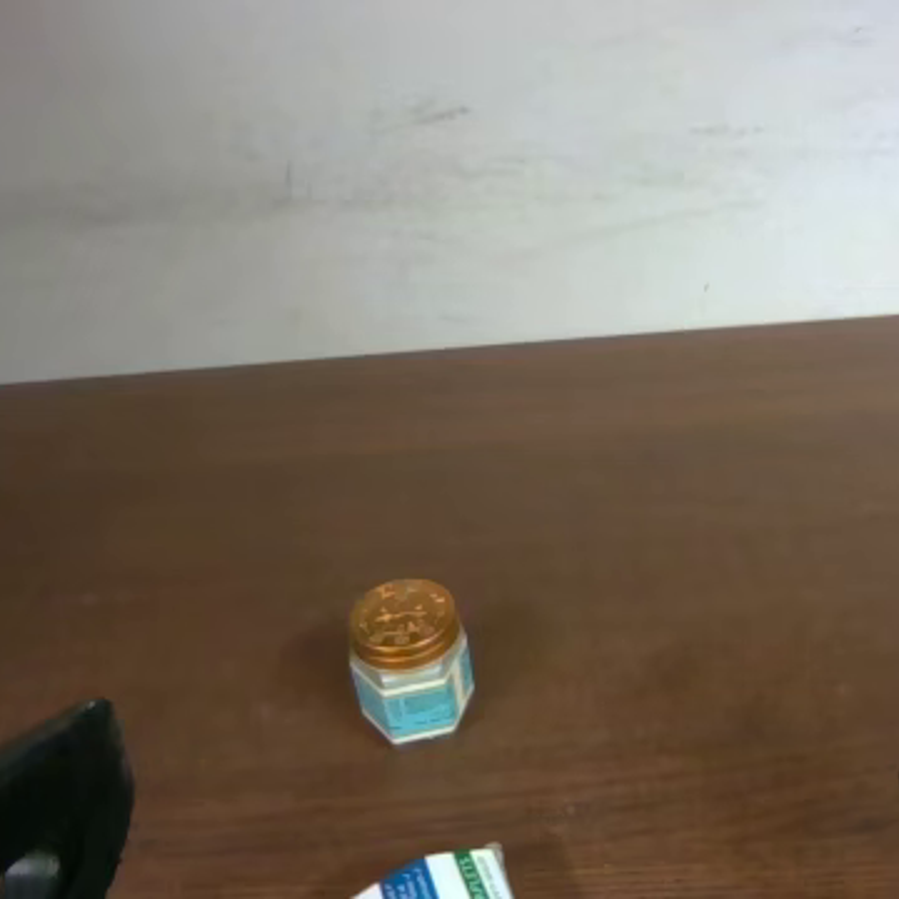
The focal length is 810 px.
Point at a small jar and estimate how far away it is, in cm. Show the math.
Location: (410, 645)
Endpoints: (395, 583), (424, 738)
Span in pixels = √((424 - 395)² + (738 - 583)²) = 158 px
True span ≈ 5.7 cm
Distance from the camera = focal length · true span / span in pixels = 810 · 5.7 / 158 = 29.2 cm
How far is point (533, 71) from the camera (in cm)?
53.1
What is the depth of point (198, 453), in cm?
51.4
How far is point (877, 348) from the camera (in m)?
0.572
